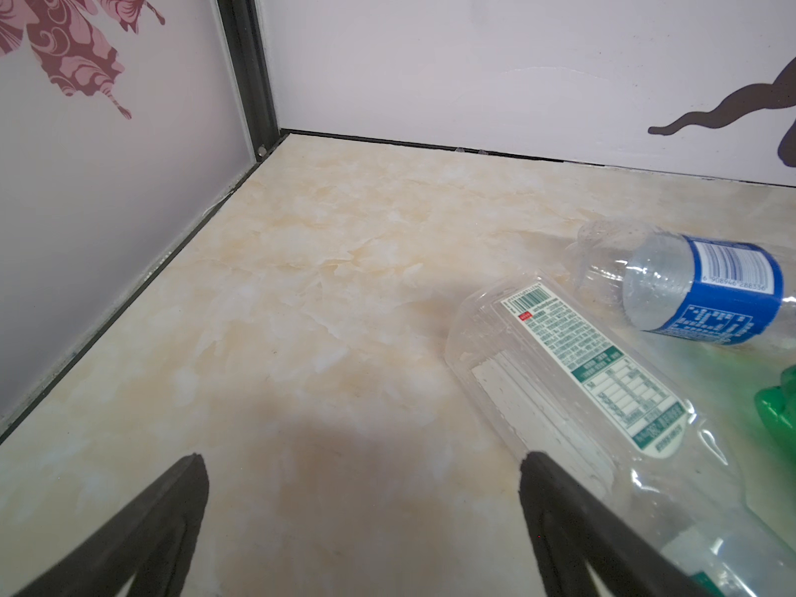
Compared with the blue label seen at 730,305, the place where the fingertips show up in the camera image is lower.
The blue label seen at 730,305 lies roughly 217 mm from the fingertips.
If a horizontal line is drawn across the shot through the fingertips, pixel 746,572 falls below it.
